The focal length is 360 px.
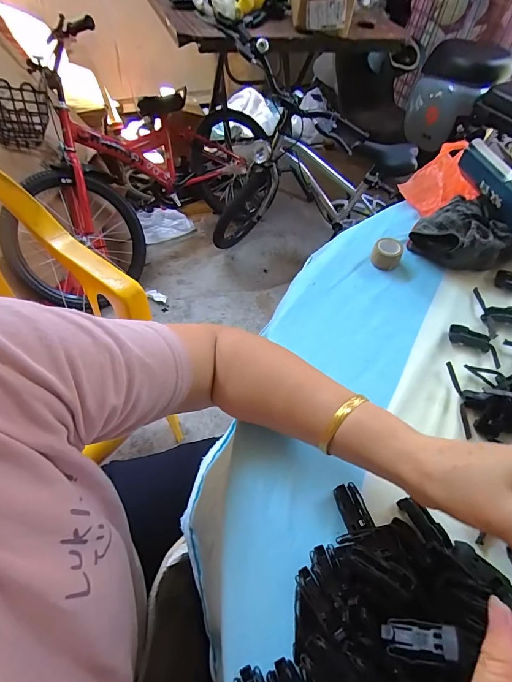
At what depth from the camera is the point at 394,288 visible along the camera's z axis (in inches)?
18.57

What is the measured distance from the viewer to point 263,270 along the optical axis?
174.2 centimetres

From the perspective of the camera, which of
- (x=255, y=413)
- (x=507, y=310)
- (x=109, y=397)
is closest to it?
(x=109, y=397)

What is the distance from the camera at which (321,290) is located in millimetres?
464

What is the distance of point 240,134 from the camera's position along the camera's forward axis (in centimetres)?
231.3

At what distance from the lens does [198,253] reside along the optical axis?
1.812 meters

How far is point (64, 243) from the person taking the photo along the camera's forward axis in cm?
81.7

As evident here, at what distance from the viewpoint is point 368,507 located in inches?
12.34

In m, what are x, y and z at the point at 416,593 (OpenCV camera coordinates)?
(0.109, 0.172, 0.243)

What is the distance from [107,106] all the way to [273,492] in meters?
2.401

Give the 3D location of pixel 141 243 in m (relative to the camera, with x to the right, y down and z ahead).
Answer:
(-0.510, -0.433, 1.640)

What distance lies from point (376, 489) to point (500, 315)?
27.3cm

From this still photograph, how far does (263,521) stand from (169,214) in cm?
186.5

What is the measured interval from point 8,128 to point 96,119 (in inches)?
30.57

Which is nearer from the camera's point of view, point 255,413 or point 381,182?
point 255,413

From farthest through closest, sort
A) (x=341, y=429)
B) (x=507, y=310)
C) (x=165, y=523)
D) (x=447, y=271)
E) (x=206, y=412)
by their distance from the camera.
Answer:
(x=206, y=412), (x=165, y=523), (x=447, y=271), (x=507, y=310), (x=341, y=429)

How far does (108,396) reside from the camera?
9.40 inches

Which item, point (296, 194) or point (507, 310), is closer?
point (507, 310)

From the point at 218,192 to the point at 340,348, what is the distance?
1709mm

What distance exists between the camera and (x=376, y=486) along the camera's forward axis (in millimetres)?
319

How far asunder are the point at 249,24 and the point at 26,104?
84.2 cm

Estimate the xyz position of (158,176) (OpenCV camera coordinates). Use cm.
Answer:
(-43.8, -74.1, 166.1)

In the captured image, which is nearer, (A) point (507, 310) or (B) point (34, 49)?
(A) point (507, 310)
